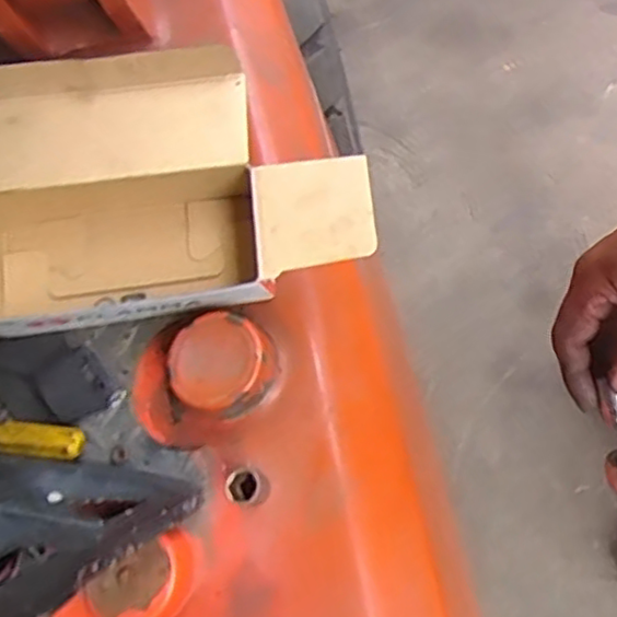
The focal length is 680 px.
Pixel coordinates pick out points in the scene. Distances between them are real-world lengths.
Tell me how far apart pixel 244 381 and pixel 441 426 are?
2.241 ft

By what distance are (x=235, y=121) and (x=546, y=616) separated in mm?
837

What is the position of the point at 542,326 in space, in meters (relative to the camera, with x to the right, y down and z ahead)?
(0.366, 0.028, 1.049)

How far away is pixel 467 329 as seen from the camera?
1.077 m

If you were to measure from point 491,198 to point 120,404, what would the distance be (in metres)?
0.856

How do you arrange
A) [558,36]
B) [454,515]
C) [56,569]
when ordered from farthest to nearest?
[558,36] > [454,515] > [56,569]

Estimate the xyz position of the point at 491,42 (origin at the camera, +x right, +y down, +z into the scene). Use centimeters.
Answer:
(36.1, -52.8, 125.5)

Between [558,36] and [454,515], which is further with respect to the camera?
[558,36]

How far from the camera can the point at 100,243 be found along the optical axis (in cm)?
47.5

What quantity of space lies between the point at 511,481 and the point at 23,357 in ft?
2.488

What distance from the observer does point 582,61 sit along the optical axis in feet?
3.906

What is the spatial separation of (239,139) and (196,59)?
0.061 meters

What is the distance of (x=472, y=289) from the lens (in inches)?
43.62

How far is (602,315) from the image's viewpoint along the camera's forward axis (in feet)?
1.230

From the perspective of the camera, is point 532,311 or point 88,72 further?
point 532,311

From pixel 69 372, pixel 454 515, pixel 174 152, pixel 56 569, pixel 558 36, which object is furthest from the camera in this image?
pixel 558 36

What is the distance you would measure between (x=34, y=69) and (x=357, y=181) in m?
0.211

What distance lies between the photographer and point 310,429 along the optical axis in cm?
44.4

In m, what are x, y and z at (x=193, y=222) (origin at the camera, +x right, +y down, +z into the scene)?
(-0.076, -0.061, 0.476)

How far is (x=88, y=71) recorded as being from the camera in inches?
16.94

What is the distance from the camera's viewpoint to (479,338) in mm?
1068

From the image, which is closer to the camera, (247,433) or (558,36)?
(247,433)

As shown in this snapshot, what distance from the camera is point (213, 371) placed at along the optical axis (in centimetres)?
42.0
